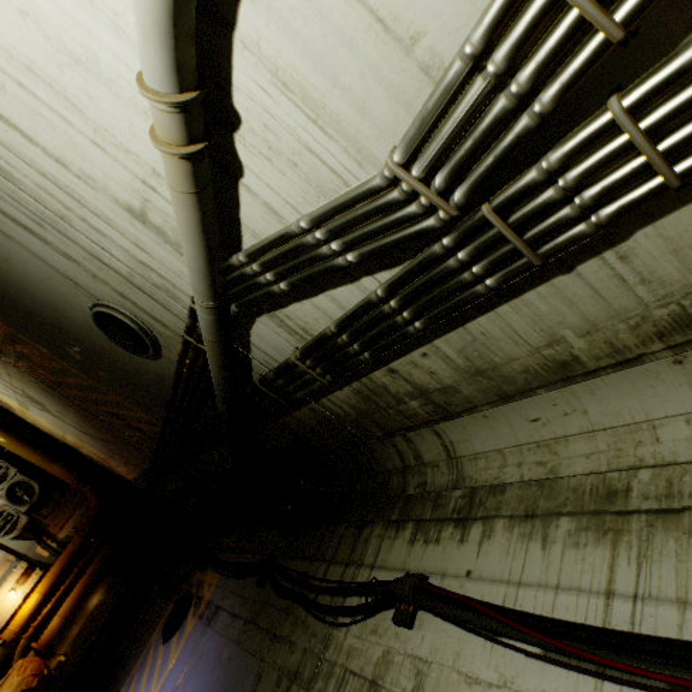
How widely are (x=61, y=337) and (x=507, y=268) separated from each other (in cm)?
610

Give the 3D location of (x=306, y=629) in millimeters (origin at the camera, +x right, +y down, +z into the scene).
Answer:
(-390, 2786, 4202)

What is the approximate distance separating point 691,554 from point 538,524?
90 centimetres

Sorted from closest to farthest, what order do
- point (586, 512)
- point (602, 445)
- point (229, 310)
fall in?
point (586, 512) < point (602, 445) < point (229, 310)

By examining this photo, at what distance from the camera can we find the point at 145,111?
8.90ft

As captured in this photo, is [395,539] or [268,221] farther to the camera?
[395,539]

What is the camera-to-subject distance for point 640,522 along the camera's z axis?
241 cm

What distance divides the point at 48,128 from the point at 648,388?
4.15 m

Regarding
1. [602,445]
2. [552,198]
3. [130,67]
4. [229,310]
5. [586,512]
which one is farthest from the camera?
[229,310]

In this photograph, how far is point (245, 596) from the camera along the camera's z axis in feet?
19.0

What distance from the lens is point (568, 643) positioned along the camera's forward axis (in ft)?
7.22

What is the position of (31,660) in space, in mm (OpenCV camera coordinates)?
(-7473, 7477, 9969)

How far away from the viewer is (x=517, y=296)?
2.61 m

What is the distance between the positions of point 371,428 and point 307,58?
319 cm

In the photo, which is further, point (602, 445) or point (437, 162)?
point (602, 445)

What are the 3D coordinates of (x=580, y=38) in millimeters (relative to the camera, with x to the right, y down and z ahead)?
(816, -1059, 1701)

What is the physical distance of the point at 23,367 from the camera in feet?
27.2

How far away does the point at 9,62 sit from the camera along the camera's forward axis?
2865 mm

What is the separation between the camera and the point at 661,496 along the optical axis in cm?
242

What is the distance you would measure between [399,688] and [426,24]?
146 inches

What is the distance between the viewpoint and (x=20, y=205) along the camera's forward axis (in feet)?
13.3

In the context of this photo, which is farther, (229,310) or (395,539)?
(395,539)

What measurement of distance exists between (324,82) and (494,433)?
2675mm
